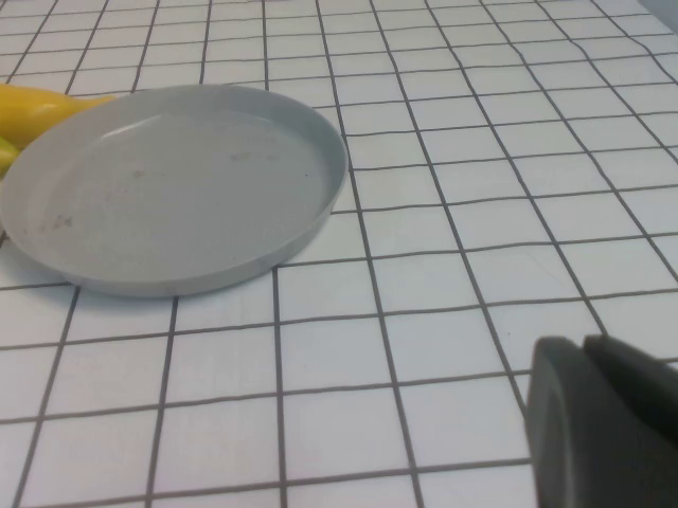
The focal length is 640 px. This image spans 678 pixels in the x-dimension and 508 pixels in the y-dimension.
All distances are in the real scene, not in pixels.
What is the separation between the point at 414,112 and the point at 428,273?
162mm

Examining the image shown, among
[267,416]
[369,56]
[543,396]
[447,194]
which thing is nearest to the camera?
[543,396]

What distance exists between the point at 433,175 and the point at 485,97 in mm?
104

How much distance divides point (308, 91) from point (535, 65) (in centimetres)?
17.5

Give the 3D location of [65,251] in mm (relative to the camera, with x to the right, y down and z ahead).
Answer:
(-141, -9, 337)

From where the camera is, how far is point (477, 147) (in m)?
0.410

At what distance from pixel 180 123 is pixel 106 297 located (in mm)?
158

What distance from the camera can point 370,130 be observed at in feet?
1.400

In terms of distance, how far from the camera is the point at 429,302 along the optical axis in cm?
30.9

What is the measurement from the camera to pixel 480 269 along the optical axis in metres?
0.326

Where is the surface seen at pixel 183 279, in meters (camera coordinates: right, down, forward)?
(-0.071, 0.006, 0.299)

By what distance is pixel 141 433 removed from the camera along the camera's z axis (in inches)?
10.15

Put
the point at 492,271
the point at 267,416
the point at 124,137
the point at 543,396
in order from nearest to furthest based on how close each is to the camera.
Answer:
the point at 543,396 → the point at 267,416 → the point at 492,271 → the point at 124,137

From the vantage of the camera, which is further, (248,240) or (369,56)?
(369,56)

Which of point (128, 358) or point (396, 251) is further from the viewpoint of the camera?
point (396, 251)

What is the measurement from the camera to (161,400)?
26.9cm

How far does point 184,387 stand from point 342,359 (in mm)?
69

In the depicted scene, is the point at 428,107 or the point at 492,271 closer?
the point at 492,271

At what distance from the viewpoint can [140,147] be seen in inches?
16.09

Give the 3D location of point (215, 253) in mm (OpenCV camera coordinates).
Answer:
(-63, -7, 334)

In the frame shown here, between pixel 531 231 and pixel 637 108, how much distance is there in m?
0.164

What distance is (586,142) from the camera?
412mm

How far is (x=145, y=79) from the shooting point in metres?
0.487
